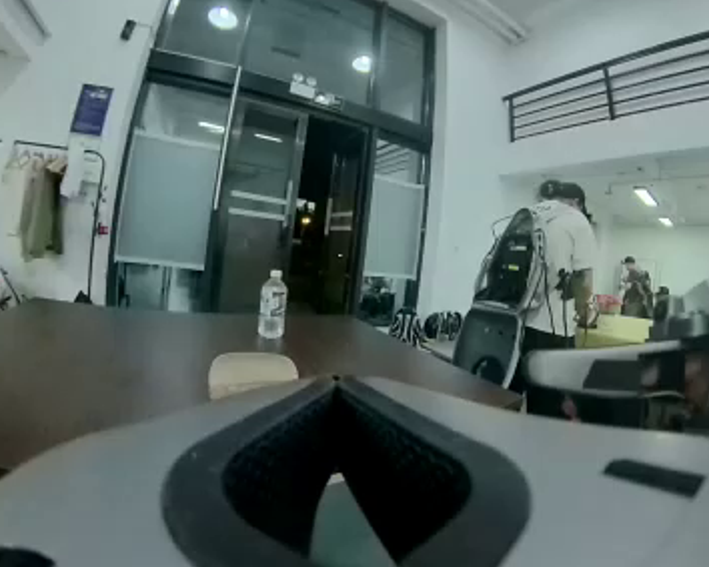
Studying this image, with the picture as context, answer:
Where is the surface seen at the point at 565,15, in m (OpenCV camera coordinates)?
(3.102, -3.539, 2.758)

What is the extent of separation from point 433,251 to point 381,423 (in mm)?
3663

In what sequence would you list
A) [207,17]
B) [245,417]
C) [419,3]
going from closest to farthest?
[245,417] → [207,17] → [419,3]

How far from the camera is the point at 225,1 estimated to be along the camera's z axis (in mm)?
2267

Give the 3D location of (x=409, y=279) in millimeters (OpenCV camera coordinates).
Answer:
(703, -42, 3886)

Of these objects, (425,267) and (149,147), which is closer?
(149,147)

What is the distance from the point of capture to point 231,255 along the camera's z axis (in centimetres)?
281.8

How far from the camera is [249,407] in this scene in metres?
0.087

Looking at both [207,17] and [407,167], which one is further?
[407,167]

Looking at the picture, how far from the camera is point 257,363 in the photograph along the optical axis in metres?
0.558

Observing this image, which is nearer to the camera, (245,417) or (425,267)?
(245,417)

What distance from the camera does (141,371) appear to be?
0.523 meters

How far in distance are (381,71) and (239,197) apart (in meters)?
2.376

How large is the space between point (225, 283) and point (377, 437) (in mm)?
3023

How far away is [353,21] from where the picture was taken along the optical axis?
297.4 centimetres

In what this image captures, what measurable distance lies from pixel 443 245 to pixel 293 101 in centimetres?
238.0

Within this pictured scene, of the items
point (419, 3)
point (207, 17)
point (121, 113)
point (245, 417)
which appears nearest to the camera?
point (245, 417)

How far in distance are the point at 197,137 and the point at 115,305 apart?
189.7 centimetres

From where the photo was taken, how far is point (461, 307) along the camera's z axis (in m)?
3.817

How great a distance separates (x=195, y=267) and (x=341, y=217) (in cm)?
173.7

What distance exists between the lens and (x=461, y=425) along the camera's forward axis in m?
0.079

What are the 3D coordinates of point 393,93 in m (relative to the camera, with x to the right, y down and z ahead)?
(0.546, -2.420, 3.401)

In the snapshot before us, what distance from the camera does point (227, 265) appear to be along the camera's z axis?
110.77 inches
